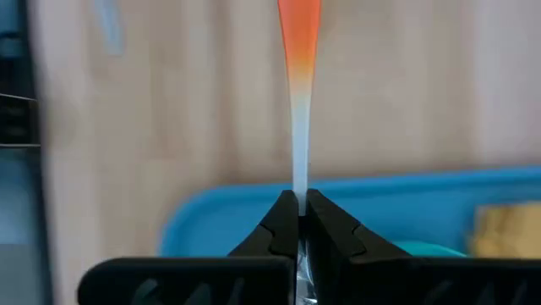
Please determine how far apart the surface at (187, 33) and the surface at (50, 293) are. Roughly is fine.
approx. 29cm
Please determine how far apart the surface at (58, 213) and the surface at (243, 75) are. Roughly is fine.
approx. 23cm
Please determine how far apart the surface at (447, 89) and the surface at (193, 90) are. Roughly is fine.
approx. 25cm
